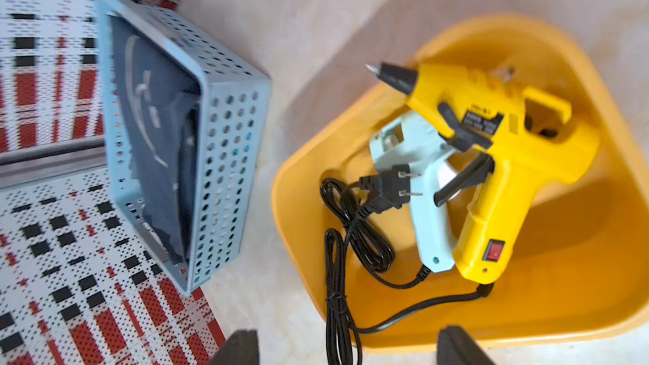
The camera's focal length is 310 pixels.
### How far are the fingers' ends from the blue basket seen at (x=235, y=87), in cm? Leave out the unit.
25.4

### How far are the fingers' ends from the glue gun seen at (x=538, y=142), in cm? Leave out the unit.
14.6

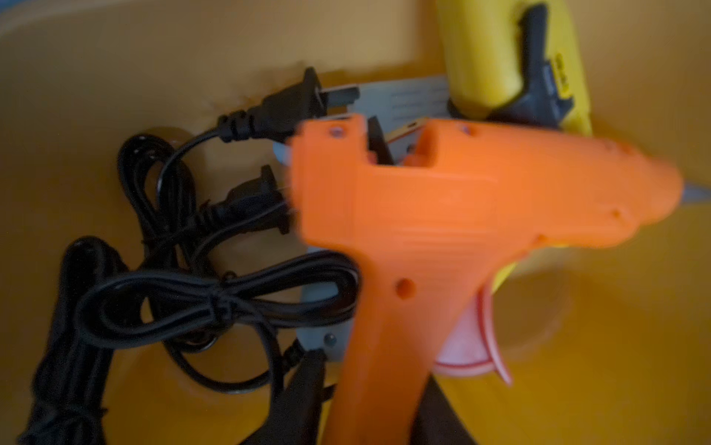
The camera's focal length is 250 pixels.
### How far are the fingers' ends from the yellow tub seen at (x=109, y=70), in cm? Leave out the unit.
15.4

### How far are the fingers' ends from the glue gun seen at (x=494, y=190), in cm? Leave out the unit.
7.4

